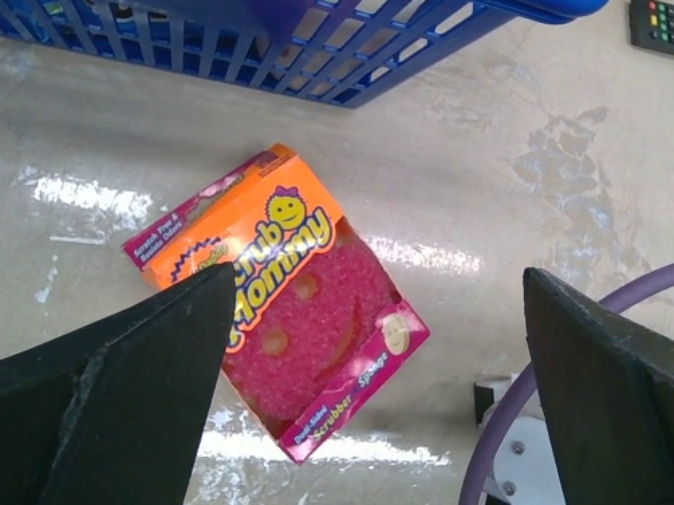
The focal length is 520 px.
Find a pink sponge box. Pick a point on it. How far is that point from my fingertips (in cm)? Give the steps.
Where the fingertips would meet: pixel (377, 275), depth ≈ 14.8 cm
Pink sponge box: pixel (324, 328), depth ≈ 28.9 cm
Forward = object depth − fingertip depth = 28.9 − 14.8 = 14.1 cm
Right of the fingertips ≈ -3.7 cm
Down from the fingertips ≈ 5.3 cm
Distance = √(forward² + right² + down²) = √(14.1² + (-3.7)² + 5.3²) = 15.5 cm
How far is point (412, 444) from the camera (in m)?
0.336
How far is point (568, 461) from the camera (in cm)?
10.6
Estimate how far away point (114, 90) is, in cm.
30.7
